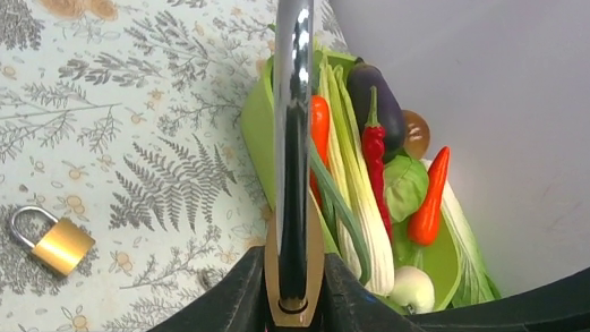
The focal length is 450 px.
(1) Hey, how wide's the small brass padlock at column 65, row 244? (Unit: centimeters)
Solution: about 3 centimeters
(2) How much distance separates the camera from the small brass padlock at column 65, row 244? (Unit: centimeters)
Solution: about 33 centimeters
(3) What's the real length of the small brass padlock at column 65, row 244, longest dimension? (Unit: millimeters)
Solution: about 58 millimeters
